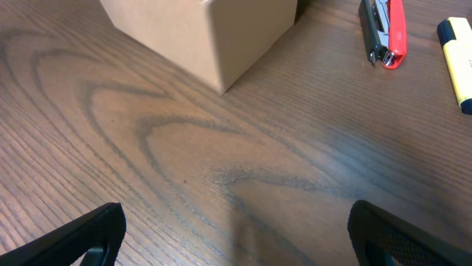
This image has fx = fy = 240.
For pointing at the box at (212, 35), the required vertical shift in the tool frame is up.
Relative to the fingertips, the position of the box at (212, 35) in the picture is higher.
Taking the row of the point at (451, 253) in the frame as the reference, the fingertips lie above it.
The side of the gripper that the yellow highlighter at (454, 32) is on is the right.
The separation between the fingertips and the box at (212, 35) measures 0.145 m.
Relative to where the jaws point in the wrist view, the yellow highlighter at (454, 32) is 0.063 m up.
